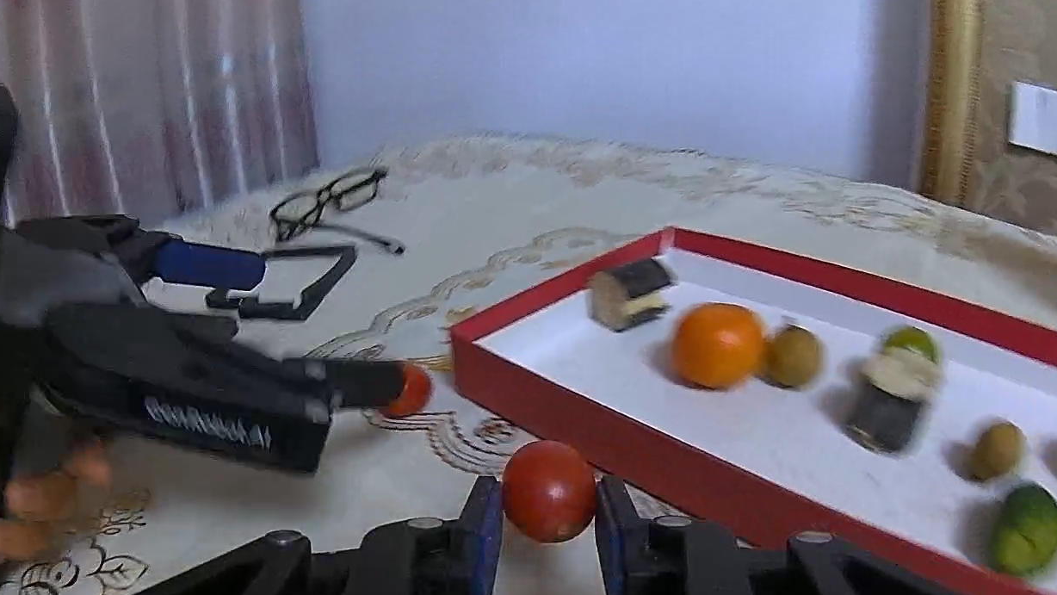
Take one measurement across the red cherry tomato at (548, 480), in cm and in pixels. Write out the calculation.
Physical size ≈ 2.2 cm
Edge pixels: (548, 441), (548, 542)
Size in the image = 542 - 441 = 101 px
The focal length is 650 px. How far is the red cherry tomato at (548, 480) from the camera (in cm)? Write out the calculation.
Distance = focal length × physical size / size in the image = 650 × 2.2 / 101 = 14.2 cm
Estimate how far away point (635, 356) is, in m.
0.327
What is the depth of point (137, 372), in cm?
14.1
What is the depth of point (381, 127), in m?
1.268
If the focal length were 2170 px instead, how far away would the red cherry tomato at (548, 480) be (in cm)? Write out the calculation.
Distance = focal length × physical size / size in the image = 2170 × 2.2 / 101 = 47.3 cm
